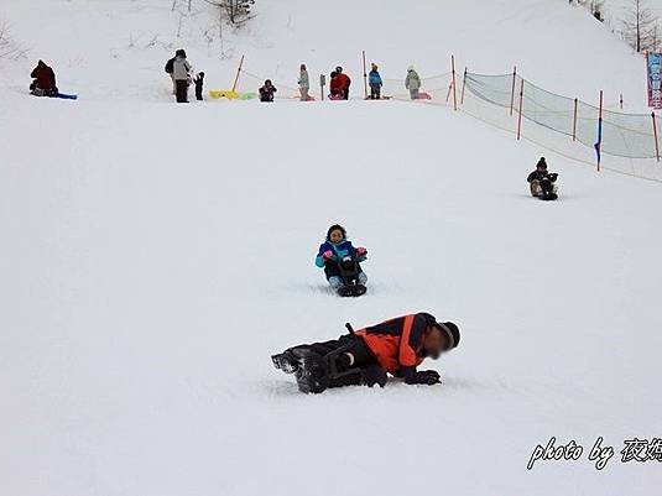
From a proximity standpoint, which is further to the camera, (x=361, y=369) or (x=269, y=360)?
(x=269, y=360)

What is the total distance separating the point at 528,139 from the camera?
895 inches

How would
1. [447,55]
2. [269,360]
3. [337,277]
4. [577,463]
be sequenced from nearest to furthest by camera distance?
[577,463], [269,360], [337,277], [447,55]

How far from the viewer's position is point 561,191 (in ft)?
57.4

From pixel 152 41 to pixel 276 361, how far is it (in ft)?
86.2

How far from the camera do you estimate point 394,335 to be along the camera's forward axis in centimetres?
607

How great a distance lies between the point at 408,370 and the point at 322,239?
263 inches

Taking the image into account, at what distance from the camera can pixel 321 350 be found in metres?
5.93

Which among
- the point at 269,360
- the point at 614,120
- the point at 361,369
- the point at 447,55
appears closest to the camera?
the point at 361,369

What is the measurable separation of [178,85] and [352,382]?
19.1 metres

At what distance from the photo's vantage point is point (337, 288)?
31.9 feet

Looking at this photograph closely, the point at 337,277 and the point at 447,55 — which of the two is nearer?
the point at 337,277

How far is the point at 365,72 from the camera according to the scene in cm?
3299

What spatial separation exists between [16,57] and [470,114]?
42.0ft

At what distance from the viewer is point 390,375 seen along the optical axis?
6.23 metres

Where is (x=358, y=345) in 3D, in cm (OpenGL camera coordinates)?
(19, -67, -598)

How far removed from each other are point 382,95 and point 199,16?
8.77 metres

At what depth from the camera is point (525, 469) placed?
441cm

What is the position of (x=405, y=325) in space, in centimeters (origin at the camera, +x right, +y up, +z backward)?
(51, -54, -602)

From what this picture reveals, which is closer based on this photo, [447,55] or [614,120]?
[614,120]

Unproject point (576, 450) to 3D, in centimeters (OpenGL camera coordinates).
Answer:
(133, -110, -475)

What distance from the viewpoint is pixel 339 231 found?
9.78 metres

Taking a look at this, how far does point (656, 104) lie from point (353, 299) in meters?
25.8
